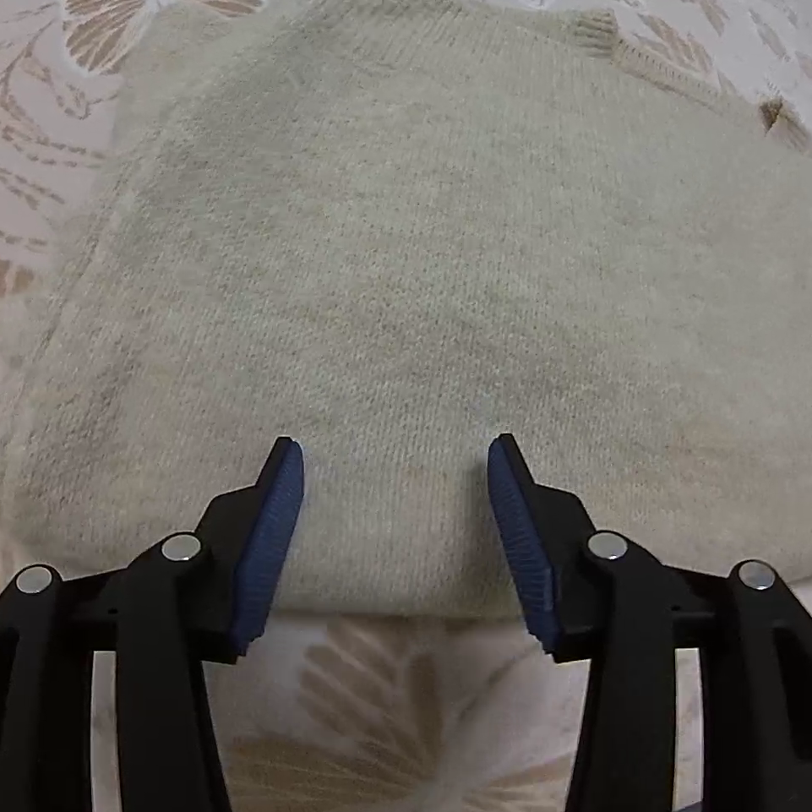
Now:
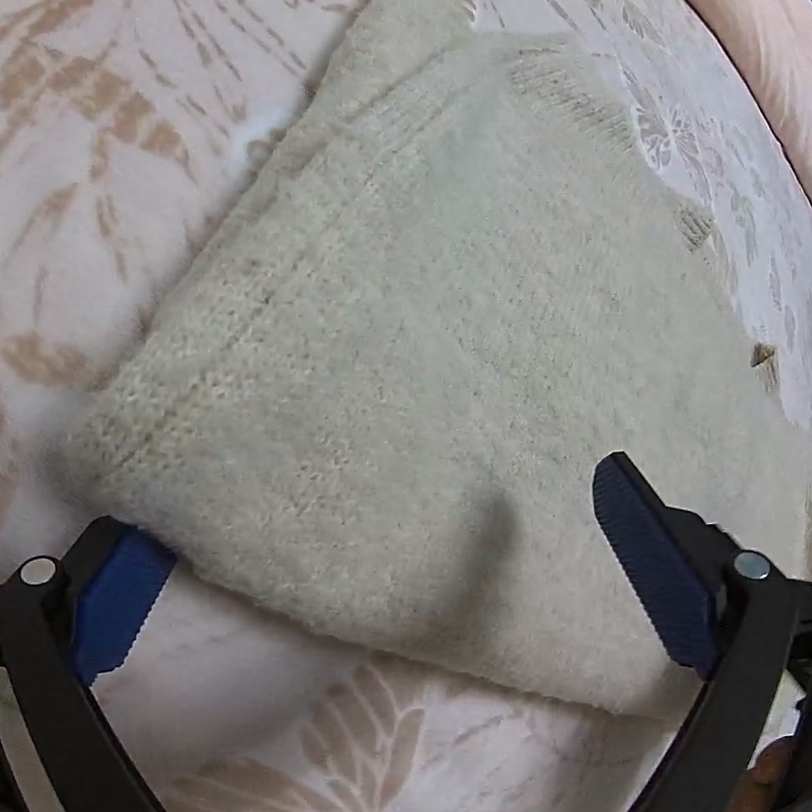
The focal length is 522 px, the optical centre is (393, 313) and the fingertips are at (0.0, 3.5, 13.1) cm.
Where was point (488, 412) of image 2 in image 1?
[313, 364]
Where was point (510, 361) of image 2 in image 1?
[327, 304]
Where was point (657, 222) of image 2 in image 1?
[528, 54]
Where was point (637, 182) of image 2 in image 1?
[484, 35]
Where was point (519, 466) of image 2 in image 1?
[370, 400]
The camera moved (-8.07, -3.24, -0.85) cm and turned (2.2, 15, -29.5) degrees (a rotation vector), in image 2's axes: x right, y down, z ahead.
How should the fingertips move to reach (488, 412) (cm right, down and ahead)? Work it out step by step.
Match in image 1: (313, 364)
Lens distortion: small
With the camera's turn undone = (313, 364) rotated by (-2.2, -15, 29.5) degrees = (147, 302)
Shift in x = 147 - 488 = -341 px
Pixels from centre = 147 - 393 = -246 px
Depth = (focal length × move right - pixels from centre × move ahead) / shift = (522 × (-8.07) - (-246) × (-0.85)) / (-341) = (-4212.54 - 209.1) / (-341) = -4421.64 / (-341) = 13.0 cm
Right of the camera = (x - centre x) × depth / focal length = (488 - 393) × 13.0 / 522 = 2.4 cm
Down from the camera = (y - centre y) × depth / focal length = (412 - 313) × 13.0 / 522 = 2.5 cm
From the fingertips = (right, down, depth) - fingertips = (2.4, 2.5, 13.0) - (0.0, 3.5, 13.1) = (2.4, -1.0, -0.1) cm
Would closing now pinch that exact spot? maybe
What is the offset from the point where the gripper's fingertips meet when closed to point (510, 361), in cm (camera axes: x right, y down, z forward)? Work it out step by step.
Match in image 1: (327, 304)
Lens distortion: small
With the camera's turn undone = (327, 304) rotated by (-2.2, -15, 29.5) degrees = (196, 254)
Shift in x = 196 - 510 = -314 px
Pixels from centre = 196 - 393 = -197 px
Depth = (focal length × move right - pixels from centre × move ahead) / shift = (522 × (-8.07) - (-197) × (-0.85)) / (-314) = (-4212.54 - 167.45) / (-314) = -4379.99 / (-314) = 13.9 cm
Right of the camera = (x - centre x) × depth / focal length = (510 - 393) × 13.9 / 522 = 3.1 cm
Down from the camera = (y - centre y) × depth / focal length = (361 - 313) × 13.9 / 522 = 1.3 cm
From the fingertips = (right, down, depth) - fingertips = (3.1, 1.3, 13.9) - (0.0, 3.5, 13.1) = (3.1, -2.2, 0.8) cm
Would closing now pinch that exact spot? no
